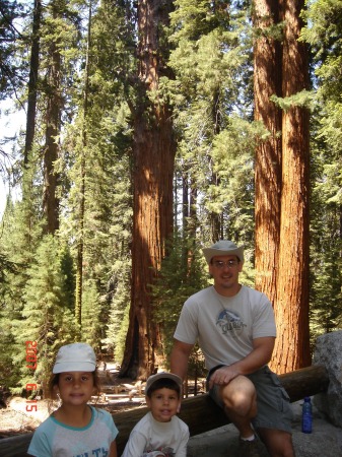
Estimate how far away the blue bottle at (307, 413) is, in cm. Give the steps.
Edge pixels: (307, 397), (306, 433)
Actual size: about 34.5 cm
Size in pixels = sqrt((307 - 306)^2 + (433 - 397)^2) = 36 px
Focal length: about 490 px
Depth = focal length * actual size / size in pixels = 490 * 34.5 / 36 = 469.6 cm
